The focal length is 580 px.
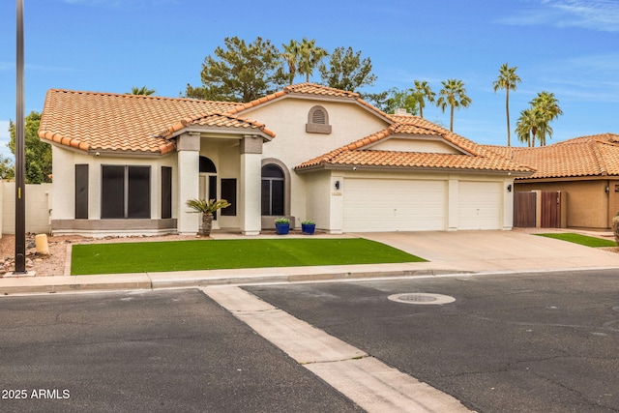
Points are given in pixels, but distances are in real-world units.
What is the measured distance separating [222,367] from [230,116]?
17646 millimetres

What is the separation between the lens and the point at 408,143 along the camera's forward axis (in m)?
27.1

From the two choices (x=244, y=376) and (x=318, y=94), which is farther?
(x=318, y=94)

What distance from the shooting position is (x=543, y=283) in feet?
43.7

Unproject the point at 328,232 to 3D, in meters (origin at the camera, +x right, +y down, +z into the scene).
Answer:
(0.78, 1.08, 23.92)

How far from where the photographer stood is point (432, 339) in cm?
769

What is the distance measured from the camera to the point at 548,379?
6004 mm

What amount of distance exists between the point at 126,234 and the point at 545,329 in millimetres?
17130

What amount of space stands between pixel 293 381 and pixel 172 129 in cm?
1765

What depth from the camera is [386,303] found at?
34.6ft

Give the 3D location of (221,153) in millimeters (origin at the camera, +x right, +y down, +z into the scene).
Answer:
(-3824, -2299, 25094)

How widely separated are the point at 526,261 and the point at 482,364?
12355 millimetres

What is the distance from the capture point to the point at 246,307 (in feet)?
33.7

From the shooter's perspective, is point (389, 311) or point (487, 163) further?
point (487, 163)

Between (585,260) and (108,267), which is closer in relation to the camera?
(108,267)

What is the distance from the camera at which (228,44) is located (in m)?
52.0

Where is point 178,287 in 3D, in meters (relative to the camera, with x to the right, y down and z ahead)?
(-2.86, 1.78, 12.70)

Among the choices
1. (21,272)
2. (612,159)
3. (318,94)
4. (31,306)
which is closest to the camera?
(31,306)

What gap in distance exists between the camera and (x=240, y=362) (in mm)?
6617

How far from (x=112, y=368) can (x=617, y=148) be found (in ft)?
113

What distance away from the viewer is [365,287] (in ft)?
41.5

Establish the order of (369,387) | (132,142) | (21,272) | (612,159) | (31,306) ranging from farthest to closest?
(612,159), (132,142), (21,272), (31,306), (369,387)

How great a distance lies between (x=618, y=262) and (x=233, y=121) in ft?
47.0
